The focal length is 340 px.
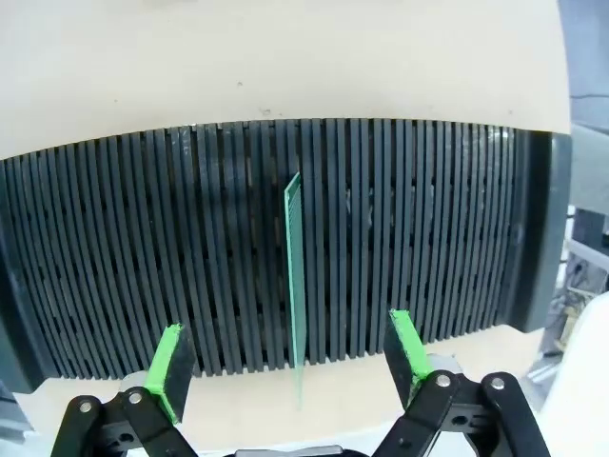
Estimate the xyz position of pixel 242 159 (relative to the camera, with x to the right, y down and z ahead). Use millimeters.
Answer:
(-39, -46, 200)

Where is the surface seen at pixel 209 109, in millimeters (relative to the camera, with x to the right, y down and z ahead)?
(-63, -83, 209)

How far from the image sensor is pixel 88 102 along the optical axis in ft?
0.624

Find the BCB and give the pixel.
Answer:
[293, 276]

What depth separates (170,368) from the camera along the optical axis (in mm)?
103

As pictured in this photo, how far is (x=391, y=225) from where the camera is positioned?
23.4cm

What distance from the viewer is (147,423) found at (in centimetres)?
7.5

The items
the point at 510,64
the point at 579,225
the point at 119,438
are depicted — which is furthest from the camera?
the point at 579,225

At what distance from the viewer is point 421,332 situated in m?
0.265

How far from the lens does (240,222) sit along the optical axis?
8.37 inches

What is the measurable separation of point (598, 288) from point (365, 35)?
209.4cm

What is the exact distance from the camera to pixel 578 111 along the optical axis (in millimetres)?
1260

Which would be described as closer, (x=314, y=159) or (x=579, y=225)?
(x=314, y=159)

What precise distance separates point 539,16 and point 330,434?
46.1 centimetres

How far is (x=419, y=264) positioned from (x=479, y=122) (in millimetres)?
126

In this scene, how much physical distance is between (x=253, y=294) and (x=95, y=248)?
0.367 ft

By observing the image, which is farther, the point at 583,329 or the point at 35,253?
the point at 583,329

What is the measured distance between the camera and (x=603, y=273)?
141.8cm
